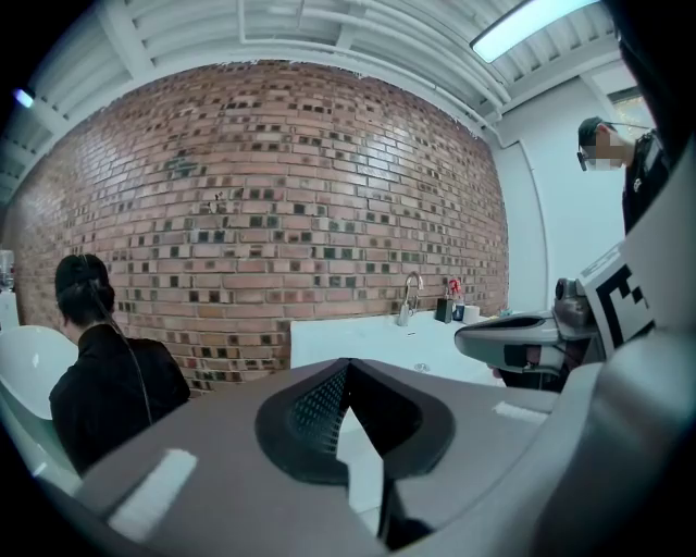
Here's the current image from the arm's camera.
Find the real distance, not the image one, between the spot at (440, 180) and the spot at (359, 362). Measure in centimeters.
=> 120.8 centimeters
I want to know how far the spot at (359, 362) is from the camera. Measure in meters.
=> 0.102 meters
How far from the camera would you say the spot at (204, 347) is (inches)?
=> 21.3 inches
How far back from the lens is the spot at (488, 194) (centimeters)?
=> 108.2 centimeters
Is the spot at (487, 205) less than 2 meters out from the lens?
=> Yes
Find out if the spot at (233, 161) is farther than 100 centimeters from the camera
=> No
